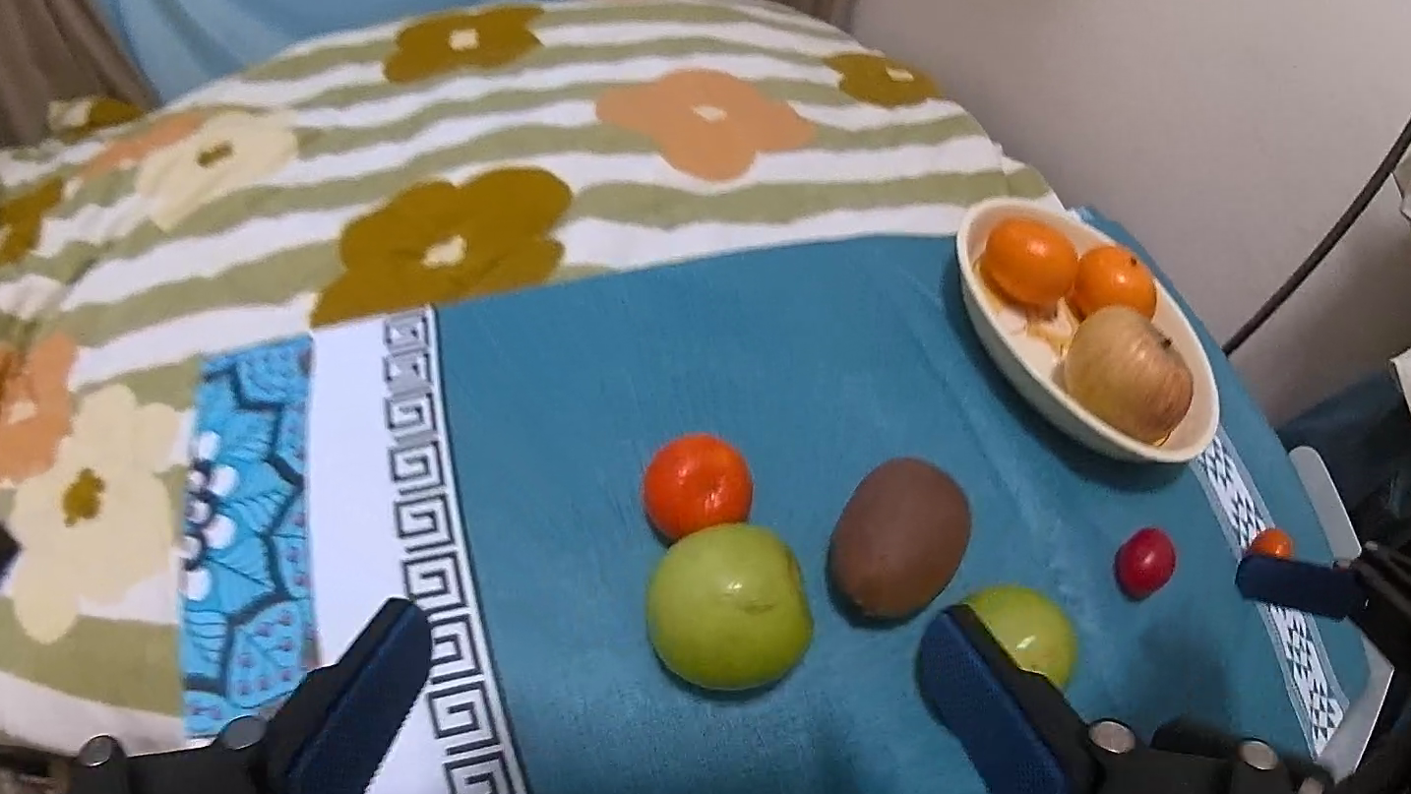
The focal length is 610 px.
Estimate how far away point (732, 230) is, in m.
0.619
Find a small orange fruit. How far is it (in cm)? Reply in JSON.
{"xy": [1031, 266], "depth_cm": 28.3}
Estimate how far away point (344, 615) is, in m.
0.186
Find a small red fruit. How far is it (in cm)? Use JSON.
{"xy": [1146, 559], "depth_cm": 21.1}
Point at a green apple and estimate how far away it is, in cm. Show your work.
Pixel: (725, 594)
Edge pixels: (648, 628), (803, 590)
Span in the image = sqrt((803 - 648)^2 + (628 - 590)^2) = 160 px
Actual span ≈ 4.6 cm
Depth = focal length * actual span / span in the image = 610 * 4.6 / 160 = 17.5 cm
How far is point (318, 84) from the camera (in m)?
0.719
